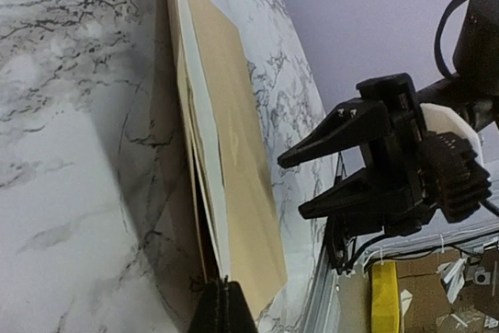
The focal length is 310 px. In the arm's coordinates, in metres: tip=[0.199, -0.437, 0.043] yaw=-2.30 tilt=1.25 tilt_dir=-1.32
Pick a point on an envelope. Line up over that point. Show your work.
Envelope: pixel (236, 218)
Spot straight below the gripper: (149, 291)
Error right in the image ≈ 0.060 m
Error up in the image ≈ 0.041 m
Image right, in the arm's axes = (cos(yaw), sin(yaw)) = (cos(-2.30), sin(-2.30)) = (-0.666, -0.746)
Image up, in the arm's axes = (-sin(yaw), cos(yaw)) = (0.746, -0.666)
Move = error right × image right + error up × image up = 0.060 × (-0.666, -0.746) + 0.041 × (0.746, -0.666) = (-0.009, -0.072) m
New position = tip + move = (0.199, -0.437) + (-0.009, -0.072) = (0.190, -0.509) m
Length of the move = √((-0.009)² + (-0.072)²) = 0.073 m
Already lined up (within 0.02 m)? 0.073 ≥ 0.02, so no
